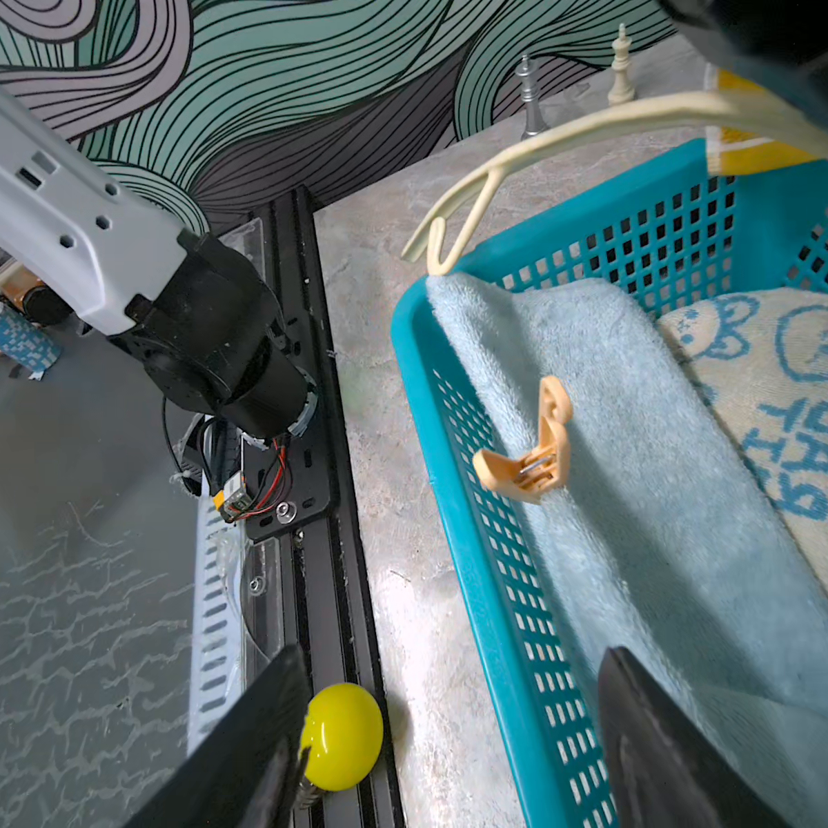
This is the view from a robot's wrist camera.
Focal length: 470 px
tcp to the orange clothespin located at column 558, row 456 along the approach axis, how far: About 7.6 centimeters.
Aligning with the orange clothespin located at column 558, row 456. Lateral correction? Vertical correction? Right 3.9 centimeters, up 0.2 centimeters.
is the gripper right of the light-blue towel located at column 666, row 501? No.
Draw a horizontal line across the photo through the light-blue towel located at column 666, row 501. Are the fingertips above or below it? Below.
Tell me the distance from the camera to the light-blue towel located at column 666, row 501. About 21.1 centimeters.
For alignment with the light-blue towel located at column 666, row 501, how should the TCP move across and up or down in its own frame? Right 9.9 centimeters, down 4.1 centimeters.
